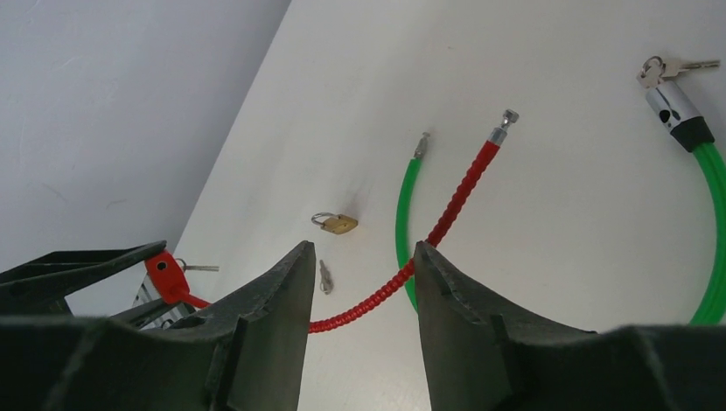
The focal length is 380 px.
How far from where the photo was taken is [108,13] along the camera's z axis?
0.641m

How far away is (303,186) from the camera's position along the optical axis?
1.885 feet

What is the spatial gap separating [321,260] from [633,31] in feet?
1.363

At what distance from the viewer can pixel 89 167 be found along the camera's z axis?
696 millimetres

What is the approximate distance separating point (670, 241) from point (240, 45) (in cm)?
80.8

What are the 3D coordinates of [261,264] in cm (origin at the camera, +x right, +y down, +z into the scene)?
(-15.7, 9.2, 58.7)

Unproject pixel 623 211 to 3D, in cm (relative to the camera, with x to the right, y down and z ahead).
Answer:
(21.1, 0.5, 30.0)

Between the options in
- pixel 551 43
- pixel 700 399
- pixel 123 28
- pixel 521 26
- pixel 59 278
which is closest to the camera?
pixel 700 399

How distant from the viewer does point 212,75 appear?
30.91 inches

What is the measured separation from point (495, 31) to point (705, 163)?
0.836 feet

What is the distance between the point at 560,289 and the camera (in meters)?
0.314

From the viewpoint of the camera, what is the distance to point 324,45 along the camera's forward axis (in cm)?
64.9

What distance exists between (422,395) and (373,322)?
0.092m

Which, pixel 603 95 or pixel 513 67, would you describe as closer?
pixel 603 95

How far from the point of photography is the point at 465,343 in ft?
0.241

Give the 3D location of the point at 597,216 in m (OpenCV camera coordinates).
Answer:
(0.197, 0.009, 0.311)

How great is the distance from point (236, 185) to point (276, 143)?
120mm

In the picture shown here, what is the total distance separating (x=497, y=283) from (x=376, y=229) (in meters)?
0.162

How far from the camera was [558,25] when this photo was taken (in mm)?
381

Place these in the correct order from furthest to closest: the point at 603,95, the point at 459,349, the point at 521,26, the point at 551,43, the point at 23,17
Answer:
the point at 23,17, the point at 521,26, the point at 551,43, the point at 603,95, the point at 459,349

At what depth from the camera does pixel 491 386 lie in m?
0.060

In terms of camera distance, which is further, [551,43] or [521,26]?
[521,26]

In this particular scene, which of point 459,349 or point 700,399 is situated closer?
point 700,399
